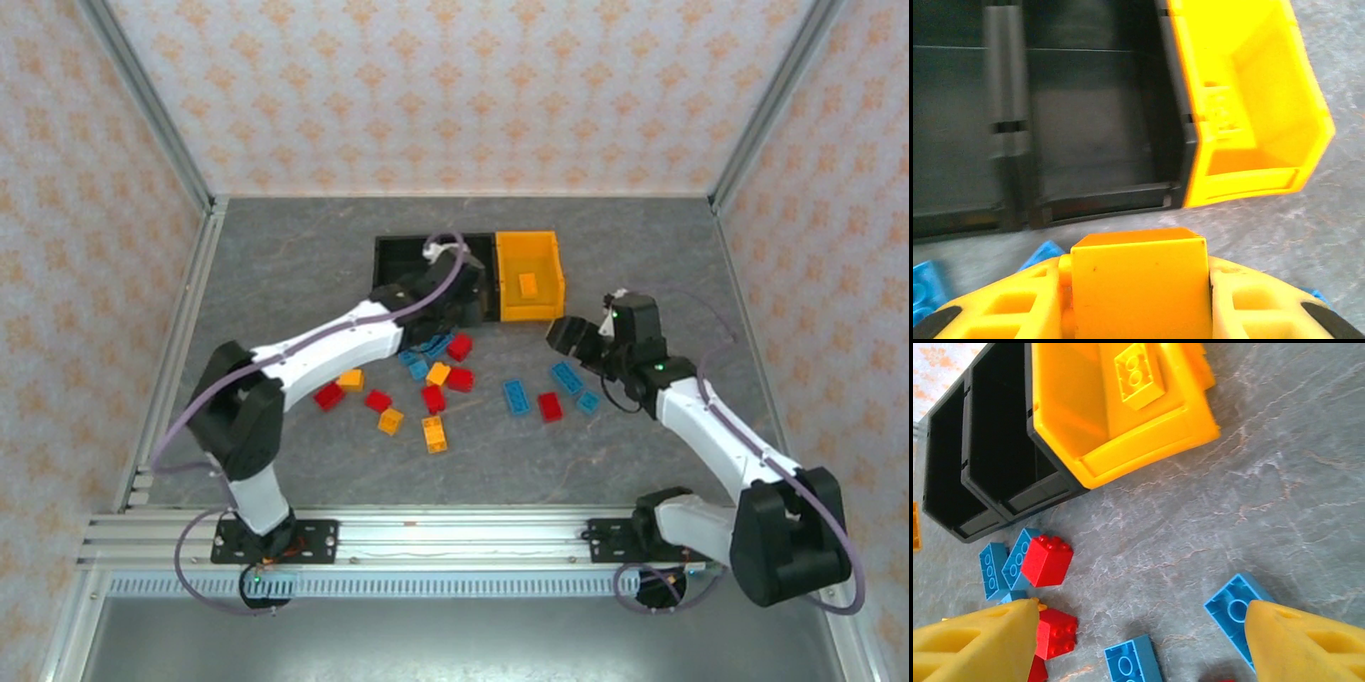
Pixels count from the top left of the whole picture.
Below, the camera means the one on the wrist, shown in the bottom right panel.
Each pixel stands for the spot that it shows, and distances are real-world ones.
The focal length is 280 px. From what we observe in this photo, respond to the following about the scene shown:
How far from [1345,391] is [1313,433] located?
1.11 inches

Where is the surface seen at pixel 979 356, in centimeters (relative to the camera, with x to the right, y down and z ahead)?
(-17.4, -16.6, 29.4)

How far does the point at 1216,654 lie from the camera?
18.6 cm

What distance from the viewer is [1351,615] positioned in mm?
147

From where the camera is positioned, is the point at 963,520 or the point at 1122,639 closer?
the point at 1122,639

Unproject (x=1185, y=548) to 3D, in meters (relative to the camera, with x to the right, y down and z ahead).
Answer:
(0.033, 0.029, 0.210)

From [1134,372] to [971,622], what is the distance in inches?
8.55

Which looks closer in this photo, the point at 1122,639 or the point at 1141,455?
the point at 1141,455

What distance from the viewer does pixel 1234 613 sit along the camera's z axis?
162 millimetres

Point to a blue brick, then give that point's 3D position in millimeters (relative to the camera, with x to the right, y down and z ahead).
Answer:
(1234,608), at (55, 58, 163)

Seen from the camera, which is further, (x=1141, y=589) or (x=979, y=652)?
(x=1141, y=589)

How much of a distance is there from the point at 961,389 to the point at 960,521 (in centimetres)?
16.6

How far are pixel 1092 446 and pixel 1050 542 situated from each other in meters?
0.104

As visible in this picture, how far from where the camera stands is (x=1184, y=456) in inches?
8.71

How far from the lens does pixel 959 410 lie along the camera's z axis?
14.31 inches

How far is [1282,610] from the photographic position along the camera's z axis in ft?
0.267

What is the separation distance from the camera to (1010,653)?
0.243ft

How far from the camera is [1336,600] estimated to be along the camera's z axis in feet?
0.498
